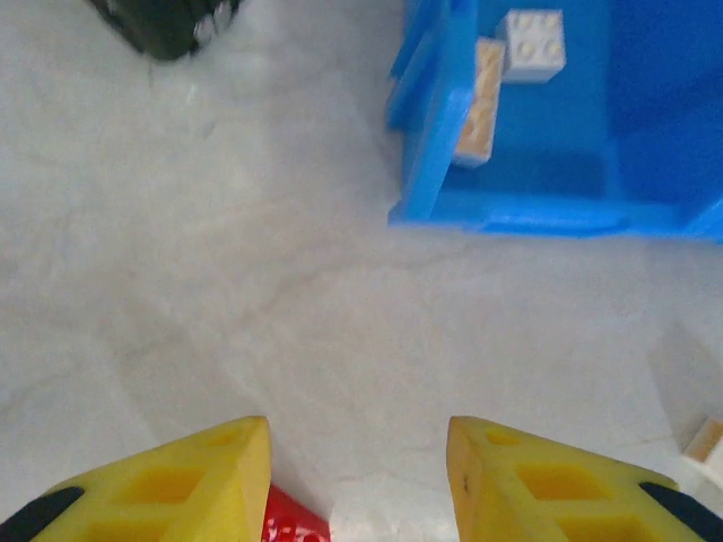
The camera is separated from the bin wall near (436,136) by 16 cm.
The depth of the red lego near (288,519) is 23 cm.
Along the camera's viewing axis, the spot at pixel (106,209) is 23 cm out.
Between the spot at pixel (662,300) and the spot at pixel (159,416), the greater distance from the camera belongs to the spot at pixel (662,300).
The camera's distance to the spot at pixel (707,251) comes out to 28 cm.
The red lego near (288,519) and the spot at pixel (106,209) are 19 cm apart.
